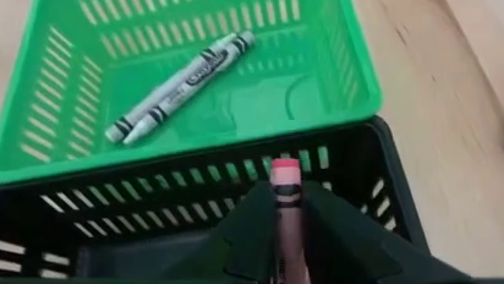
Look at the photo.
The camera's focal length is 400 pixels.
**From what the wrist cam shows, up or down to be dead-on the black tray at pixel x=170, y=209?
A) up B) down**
B) down

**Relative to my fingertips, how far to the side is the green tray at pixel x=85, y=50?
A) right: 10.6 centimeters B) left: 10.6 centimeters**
B) left: 10.6 centimeters

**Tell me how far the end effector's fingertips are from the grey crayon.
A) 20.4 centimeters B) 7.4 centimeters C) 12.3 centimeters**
C) 12.3 centimeters

